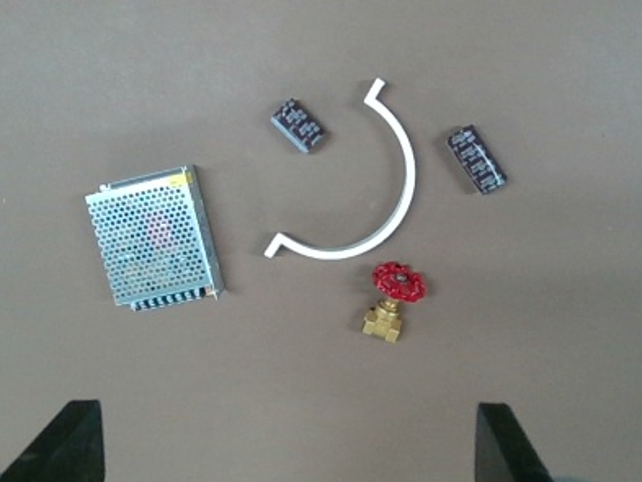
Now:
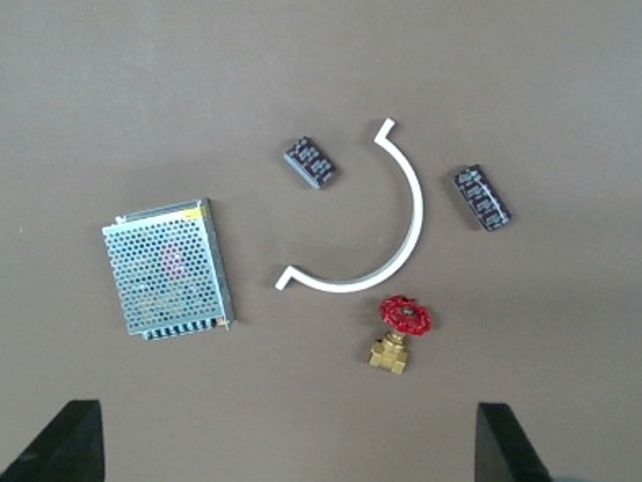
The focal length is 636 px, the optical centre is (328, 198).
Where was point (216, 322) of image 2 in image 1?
[205, 292]
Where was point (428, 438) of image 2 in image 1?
[424, 408]
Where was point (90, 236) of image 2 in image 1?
[74, 205]
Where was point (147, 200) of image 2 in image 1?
[132, 167]
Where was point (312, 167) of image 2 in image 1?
[300, 130]
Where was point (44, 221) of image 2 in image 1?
[28, 191]
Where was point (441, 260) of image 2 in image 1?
[435, 225]
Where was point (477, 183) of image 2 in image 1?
[471, 144]
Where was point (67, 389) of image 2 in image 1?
[58, 366]
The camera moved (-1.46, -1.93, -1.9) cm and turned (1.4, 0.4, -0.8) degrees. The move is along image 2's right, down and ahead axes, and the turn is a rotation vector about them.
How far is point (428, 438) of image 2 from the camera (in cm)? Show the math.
In image 1: (424, 408)
Lens distortion: small
Corrected for the turn = (424, 408) rotated by (-1.4, -0.4, 0.8) degrees = (417, 426)
Disparity in y = 426 − 438 = -12 px
Pixels from centre = 426 − 198 = 228 px
Depth = (focal length × move down − pixels from centre × move ahead) / disparity = (636 × (-1.93) − 228 × (-1.9)) / (-12) = (-1227.48 − (-433.2)) / (-12) = -794.28 / (-12) = 66.2 cm
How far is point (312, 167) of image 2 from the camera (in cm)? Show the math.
In image 1: (300, 130)
Lens distortion: small
Corrected for the turn = (300, 130) rotated by (-1.4, -0.4, 0.8) degrees = (296, 145)
Disparity in y = 145 − 167 = -22 px
Pixels from centre = 145 − 198 = -53 px
Depth = (focal length × move down − pixels from centre × move ahead) / disparity = (636 × (-1.93) − (-53) × (-1.9)) / (-22) = (-1227.48 − 100.7) / (-22) = -1328.18 / (-22) = 60.4 cm
